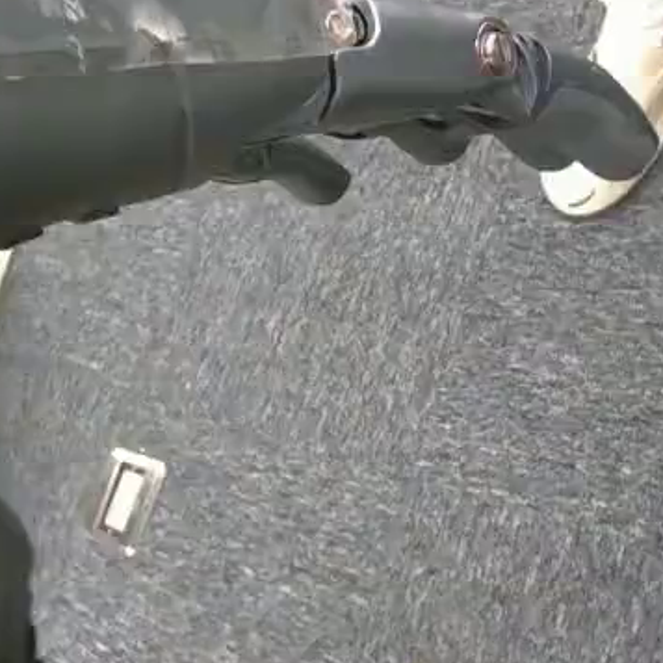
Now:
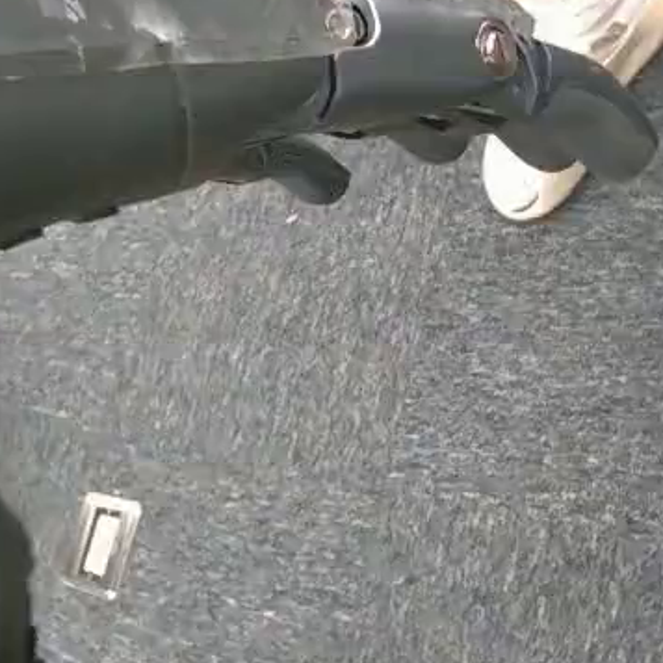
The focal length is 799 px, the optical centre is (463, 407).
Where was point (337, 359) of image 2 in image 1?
[373, 338]
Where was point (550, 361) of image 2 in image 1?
[592, 364]
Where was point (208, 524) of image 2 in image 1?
[232, 492]
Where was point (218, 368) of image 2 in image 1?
[253, 335]
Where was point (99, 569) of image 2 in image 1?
[120, 524]
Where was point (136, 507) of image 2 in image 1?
[161, 467]
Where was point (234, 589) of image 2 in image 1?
[252, 560]
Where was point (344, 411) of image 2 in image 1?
[377, 392]
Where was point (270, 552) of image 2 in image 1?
[291, 527]
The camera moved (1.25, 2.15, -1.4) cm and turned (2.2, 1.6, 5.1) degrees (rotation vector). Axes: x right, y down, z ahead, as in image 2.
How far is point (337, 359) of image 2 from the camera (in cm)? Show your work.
Same point in image 1: (373, 338)
Lens distortion: small
Without the rotation = (373, 338) rotated by (-2.2, -1.6, -5.1) degrees = (346, 378)
Parallax in y = 378 - 359 = 19 px
Pixels from centre = 378 - 407 = -29 px
Depth = (focal length * move down - pixels from centre * move ahead) / parallax = (799 * 2.15 - (-29) * (-1.4)) / 19 = (1717.85 - 40.6) / 19 = 1677.25 / 19 = 88.3 cm
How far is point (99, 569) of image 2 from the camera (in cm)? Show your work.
Same point in image 1: (120, 524)
Lens distortion: small
Without the rotation = (120, 524) rotated by (-2.2, -1.6, -5.1) degrees = (104, 589)
Parallax in y = 589 - 569 = 20 px
Pixels from centre = 589 - 407 = 182 px
Depth = (focal length * move down - pixels from centre * move ahead) / parallax = (799 * 2.15 - 182 * (-1.4)) / 20 = (1717.85 - (-254.8)) / 20 = 1972.65 / 20 = 98.6 cm
